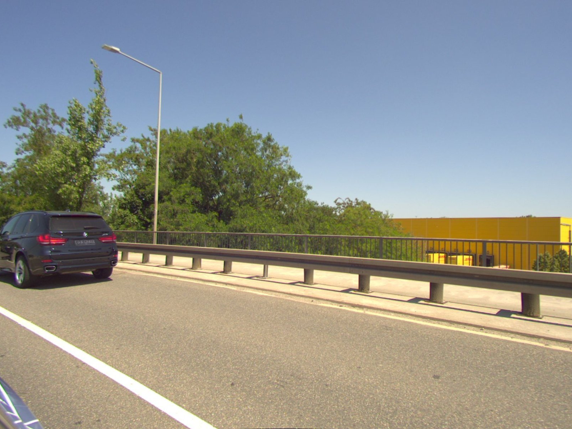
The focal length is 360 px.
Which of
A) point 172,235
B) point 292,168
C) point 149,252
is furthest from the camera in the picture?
point 292,168

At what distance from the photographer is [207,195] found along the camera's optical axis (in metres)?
23.2

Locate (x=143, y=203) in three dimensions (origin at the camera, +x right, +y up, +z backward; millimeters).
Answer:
(-9302, 660, -23253)

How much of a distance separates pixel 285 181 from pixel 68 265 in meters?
15.9

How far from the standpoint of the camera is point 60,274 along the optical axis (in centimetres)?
732

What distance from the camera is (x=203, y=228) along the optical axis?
1637cm

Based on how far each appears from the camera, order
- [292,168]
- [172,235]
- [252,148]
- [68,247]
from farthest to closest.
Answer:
[292,168] > [252,148] > [172,235] > [68,247]

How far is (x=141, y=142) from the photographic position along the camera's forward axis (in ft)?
93.9

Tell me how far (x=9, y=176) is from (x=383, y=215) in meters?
32.1

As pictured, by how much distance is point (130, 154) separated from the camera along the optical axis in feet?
84.7

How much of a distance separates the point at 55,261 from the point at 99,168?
2190 cm

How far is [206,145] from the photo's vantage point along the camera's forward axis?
19.5m

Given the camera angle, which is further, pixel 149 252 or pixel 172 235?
pixel 172 235

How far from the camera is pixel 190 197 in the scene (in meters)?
19.4

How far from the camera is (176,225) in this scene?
1668cm

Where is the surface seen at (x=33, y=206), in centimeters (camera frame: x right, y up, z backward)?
(-1721, 54, -2422)

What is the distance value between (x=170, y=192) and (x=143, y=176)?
4.71 metres

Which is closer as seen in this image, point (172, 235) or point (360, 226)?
point (172, 235)

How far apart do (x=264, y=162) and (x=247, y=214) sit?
566 centimetres

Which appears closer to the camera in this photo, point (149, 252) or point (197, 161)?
point (149, 252)

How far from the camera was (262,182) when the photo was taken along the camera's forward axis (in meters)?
21.0

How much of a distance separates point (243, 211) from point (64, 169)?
35.3 ft

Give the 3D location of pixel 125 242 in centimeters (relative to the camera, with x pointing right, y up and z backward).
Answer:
(-371, -63, -821)
